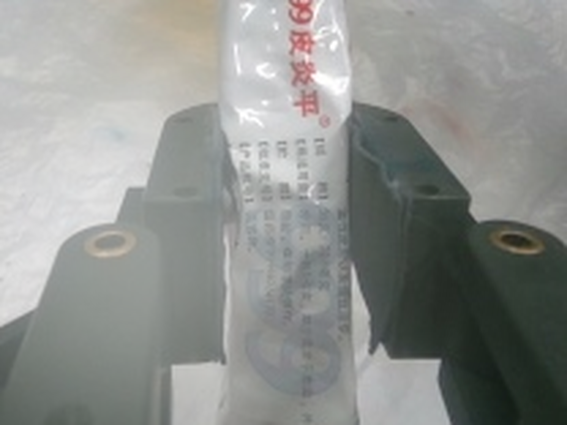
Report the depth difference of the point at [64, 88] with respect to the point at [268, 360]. approximately 15.8 cm
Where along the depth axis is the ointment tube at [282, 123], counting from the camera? approximately 9.7 cm
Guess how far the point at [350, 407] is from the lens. approximately 9.9 cm
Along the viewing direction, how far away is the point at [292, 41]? approximately 9.5 cm
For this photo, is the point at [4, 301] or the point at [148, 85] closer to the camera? the point at [4, 301]
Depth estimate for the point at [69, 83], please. approximately 25.6 cm
